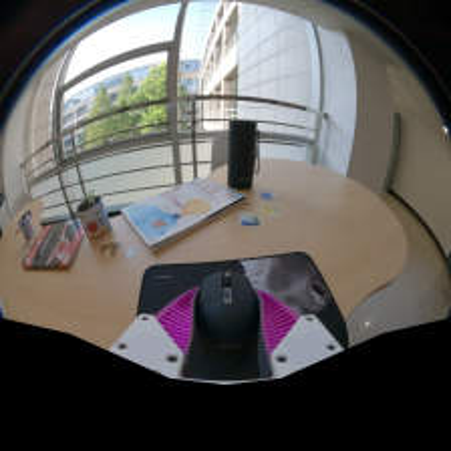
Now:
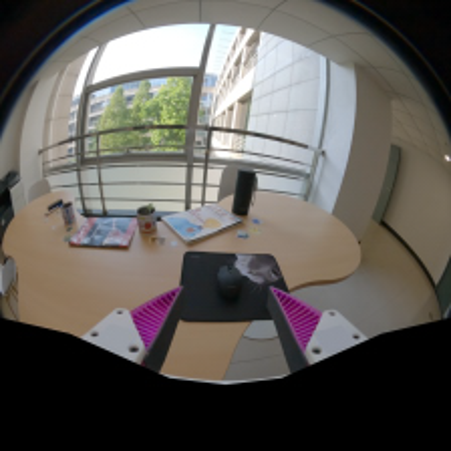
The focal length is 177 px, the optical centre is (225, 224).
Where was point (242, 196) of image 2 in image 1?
[241, 160]
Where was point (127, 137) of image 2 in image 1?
[105, 127]
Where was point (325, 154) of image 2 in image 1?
[327, 116]
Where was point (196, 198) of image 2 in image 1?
[187, 179]
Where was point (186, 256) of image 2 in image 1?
[147, 277]
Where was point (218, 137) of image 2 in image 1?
[204, 108]
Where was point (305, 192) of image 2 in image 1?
[310, 160]
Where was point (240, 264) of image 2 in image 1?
[252, 282]
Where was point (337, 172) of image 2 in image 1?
[345, 135]
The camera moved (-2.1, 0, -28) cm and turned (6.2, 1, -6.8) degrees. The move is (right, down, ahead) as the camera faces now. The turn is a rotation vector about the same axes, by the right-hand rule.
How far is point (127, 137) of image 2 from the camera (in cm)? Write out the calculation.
Match in image 1: (105, 127)
Lens distortion: too large to triangulate
Depth ≈ 154.7 cm
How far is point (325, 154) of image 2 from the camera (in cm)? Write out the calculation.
Match in image 1: (327, 116)
Lens distortion: too large to triangulate
Depth ≈ 178.7 cm
